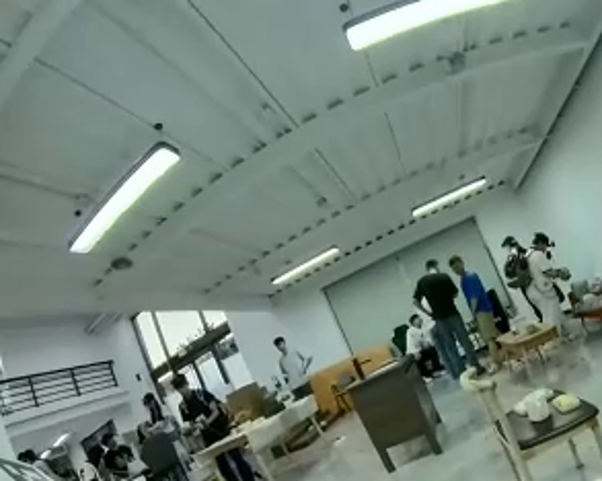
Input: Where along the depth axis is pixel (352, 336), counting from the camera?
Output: About 4.539m
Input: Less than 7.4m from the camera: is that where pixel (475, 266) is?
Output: Yes
